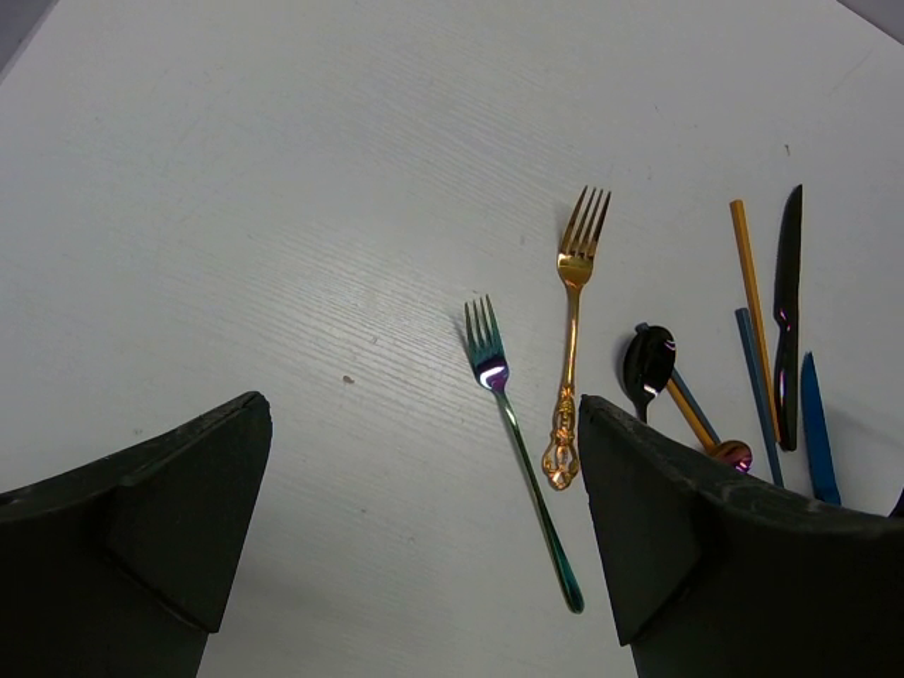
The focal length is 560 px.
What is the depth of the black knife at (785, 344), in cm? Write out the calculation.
Physical span ≈ 20.2 cm
Edge pixels: (783, 449), (789, 198)
Apparent span = √((789 - 783)² + (449 - 198)²) = 251 px
Distance = focal length · physical span / apparent span = 560 · 20.2 / 251 = 45.1 cm
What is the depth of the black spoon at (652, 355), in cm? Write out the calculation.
Physical span ≈ 5.2 cm
Edge pixels: (631, 398), (665, 329)
Apparent span = √((665 - 631)² + (398 - 329)²) = 77 px
Distance = focal length · physical span / apparent span = 560 · 5.2 / 77 = 37.8 cm
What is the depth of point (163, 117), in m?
0.333
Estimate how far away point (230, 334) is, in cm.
32.6
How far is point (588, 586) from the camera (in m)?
0.359
